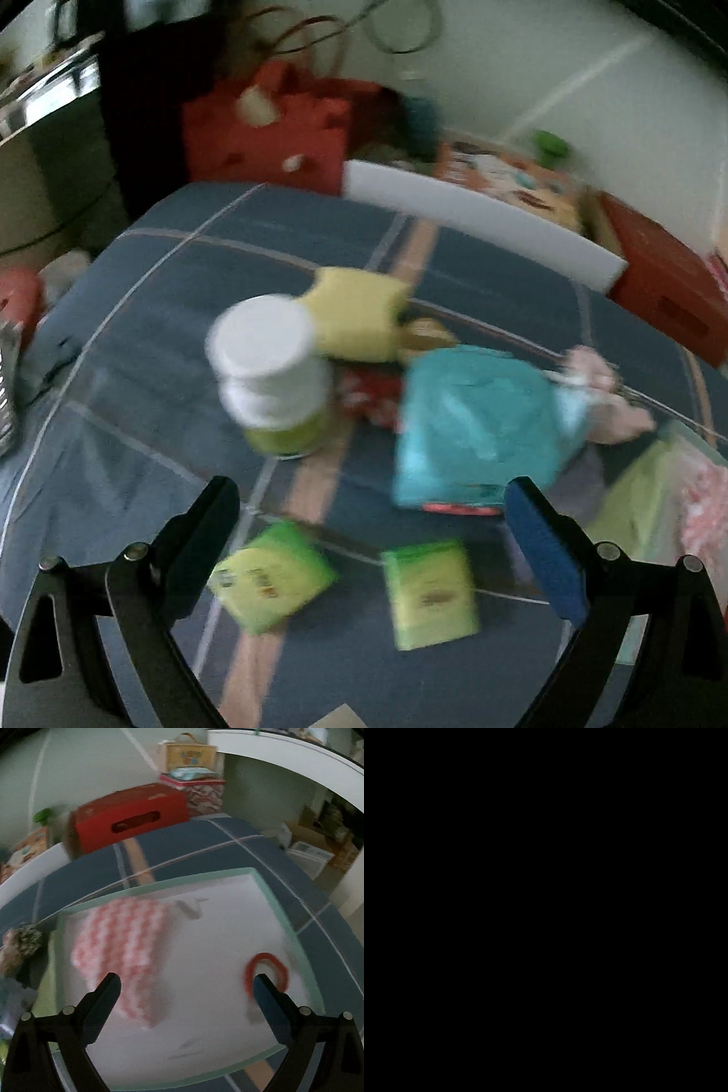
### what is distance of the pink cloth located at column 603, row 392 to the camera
20.1 centimeters

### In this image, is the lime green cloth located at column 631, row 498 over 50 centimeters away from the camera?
No

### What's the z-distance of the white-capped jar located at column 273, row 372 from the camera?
14.6 centimeters

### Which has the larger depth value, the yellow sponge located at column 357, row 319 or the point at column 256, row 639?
The yellow sponge located at column 357, row 319

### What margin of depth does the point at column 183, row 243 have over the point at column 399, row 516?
13.6 centimeters

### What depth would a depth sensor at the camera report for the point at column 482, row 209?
39.8 centimeters

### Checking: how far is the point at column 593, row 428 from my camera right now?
17.9 centimeters

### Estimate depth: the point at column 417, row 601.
16.1 centimeters

